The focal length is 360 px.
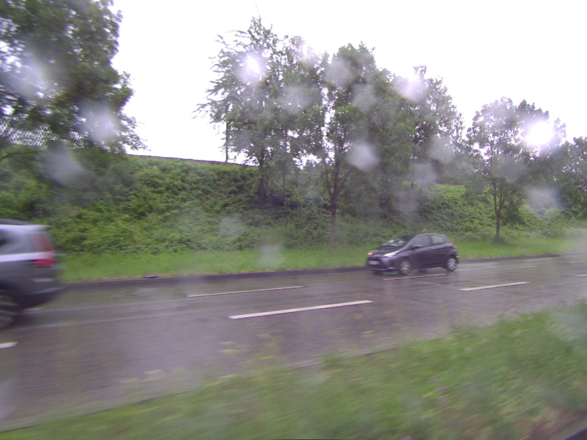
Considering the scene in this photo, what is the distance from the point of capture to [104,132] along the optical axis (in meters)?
20.4

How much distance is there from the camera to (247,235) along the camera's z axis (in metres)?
19.8

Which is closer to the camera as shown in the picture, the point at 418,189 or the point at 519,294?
the point at 519,294

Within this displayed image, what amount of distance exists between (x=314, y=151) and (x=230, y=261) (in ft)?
24.1

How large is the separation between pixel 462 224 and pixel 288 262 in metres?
20.7

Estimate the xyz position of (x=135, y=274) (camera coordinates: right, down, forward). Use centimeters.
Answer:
(-491, 165, 1151)

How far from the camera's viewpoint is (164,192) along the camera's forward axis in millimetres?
22717

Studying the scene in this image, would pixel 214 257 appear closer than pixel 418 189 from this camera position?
Yes

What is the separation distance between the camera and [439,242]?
45.9 ft

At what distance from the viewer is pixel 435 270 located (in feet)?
42.7

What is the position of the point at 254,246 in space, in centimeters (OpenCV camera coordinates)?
(-203, 136, 1905)

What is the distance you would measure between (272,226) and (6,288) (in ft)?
58.3

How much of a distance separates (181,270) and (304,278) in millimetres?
4739

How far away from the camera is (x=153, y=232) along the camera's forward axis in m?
18.1

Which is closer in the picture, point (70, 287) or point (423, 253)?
point (70, 287)

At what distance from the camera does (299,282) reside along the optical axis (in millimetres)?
14465

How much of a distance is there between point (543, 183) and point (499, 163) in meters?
3.47

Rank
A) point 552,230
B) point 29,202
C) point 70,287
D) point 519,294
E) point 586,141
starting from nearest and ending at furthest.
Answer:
point 70,287
point 519,294
point 29,202
point 586,141
point 552,230

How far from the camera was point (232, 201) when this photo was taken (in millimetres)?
24766

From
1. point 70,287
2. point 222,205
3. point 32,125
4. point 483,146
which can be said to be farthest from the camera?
point 483,146

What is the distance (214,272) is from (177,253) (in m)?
3.76

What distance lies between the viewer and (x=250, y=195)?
1029 inches

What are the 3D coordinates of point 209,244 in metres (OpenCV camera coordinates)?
(-4.28, 1.21, 18.63)
